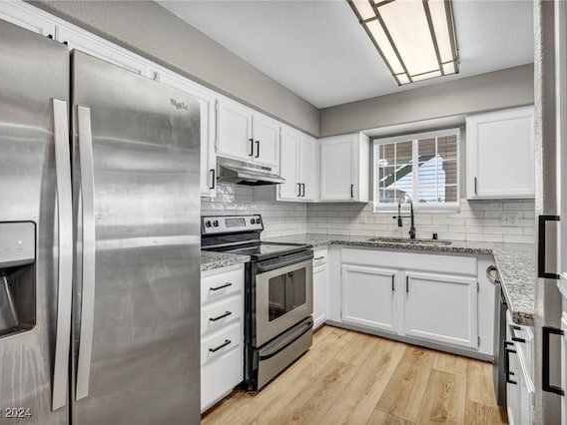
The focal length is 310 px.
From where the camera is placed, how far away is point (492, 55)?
2405 mm

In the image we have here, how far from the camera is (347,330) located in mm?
3129

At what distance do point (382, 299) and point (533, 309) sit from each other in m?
2.06

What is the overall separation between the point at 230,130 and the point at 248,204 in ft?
2.83

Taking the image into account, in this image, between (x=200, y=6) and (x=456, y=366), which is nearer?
(x=200, y=6)

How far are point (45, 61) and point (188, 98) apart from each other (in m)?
0.57

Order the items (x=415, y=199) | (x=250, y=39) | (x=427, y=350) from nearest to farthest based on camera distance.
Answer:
(x=250, y=39) < (x=427, y=350) < (x=415, y=199)

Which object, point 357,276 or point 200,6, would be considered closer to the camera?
point 200,6

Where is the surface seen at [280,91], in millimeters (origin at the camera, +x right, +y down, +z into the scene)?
(-31, -1186, 3019)

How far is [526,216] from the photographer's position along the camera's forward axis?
2751 mm

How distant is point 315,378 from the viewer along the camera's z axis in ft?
7.42

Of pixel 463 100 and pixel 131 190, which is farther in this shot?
pixel 463 100

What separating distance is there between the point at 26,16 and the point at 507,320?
2.57 meters

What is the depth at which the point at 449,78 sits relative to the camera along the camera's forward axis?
2.83 m

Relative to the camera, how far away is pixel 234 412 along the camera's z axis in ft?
6.24

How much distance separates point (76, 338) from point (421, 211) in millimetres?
3244

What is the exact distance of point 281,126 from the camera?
3106mm

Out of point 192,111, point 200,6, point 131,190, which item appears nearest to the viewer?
point 131,190

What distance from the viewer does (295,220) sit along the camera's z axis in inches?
151

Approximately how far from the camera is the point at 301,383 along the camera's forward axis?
7.22 feet

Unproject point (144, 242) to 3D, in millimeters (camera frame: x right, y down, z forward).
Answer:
(-558, 122, 1260)

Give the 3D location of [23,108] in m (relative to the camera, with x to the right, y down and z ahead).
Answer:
(-0.75, -0.30, 0.92)

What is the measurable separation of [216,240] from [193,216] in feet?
3.59
